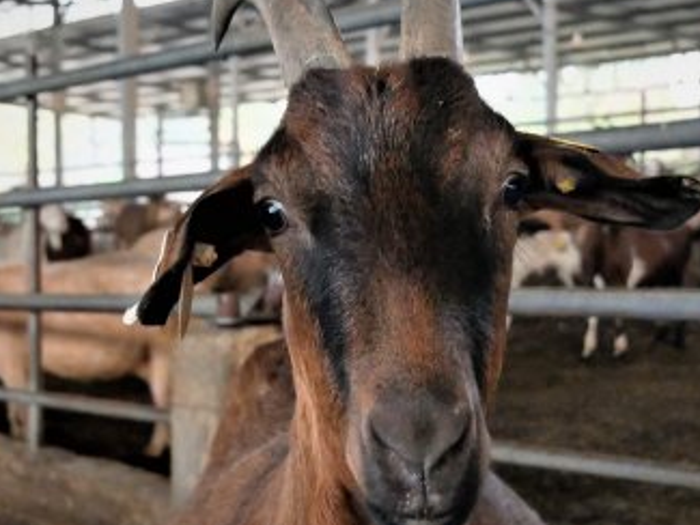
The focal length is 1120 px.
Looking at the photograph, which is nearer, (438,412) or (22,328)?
(438,412)

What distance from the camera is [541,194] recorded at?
6.60 feet

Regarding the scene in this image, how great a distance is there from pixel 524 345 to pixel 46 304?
6370mm

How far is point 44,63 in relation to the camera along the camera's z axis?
2935cm

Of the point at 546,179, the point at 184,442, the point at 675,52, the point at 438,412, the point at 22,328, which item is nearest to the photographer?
the point at 438,412

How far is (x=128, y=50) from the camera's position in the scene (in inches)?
628

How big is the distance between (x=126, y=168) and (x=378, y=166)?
12.9 m

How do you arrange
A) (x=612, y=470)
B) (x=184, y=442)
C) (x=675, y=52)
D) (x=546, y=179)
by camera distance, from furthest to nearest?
1. (x=675, y=52)
2. (x=184, y=442)
3. (x=612, y=470)
4. (x=546, y=179)

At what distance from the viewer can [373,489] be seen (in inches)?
58.1

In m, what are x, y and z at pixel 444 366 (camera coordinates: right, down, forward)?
(0.13, 0.14, 1.50)

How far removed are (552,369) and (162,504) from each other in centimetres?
508

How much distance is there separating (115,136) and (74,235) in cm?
2956

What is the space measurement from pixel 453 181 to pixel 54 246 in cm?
1140

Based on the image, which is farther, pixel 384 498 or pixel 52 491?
pixel 52 491

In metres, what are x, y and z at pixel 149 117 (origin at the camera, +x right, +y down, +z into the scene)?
(-8.05, -5.85, 45.02)

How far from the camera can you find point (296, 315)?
1.84 meters

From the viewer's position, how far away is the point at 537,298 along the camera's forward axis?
2.92 metres

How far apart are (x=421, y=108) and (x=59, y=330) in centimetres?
504

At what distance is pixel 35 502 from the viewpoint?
4331 mm

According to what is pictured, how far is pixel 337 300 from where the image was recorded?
1637mm

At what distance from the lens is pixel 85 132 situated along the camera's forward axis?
42577 millimetres

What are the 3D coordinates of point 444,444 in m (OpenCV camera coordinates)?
(0.12, 0.23, 1.42)

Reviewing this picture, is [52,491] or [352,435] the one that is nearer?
[352,435]
